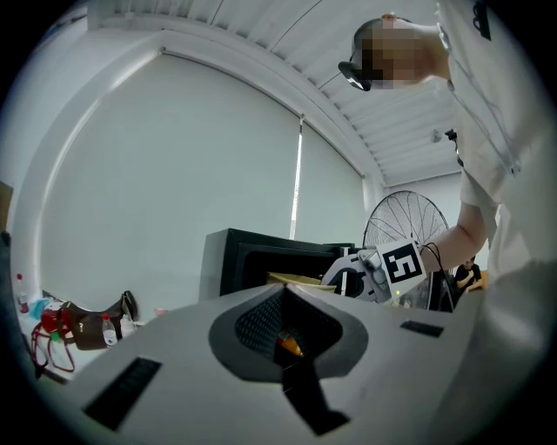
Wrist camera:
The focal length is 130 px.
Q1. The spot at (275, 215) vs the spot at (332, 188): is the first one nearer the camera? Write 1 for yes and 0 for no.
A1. 1

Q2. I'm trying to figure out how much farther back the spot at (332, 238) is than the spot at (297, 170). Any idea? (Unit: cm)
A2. It's 22.7 centimetres farther away.

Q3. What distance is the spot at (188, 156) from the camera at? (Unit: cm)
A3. Estimated at 64.7 centimetres.

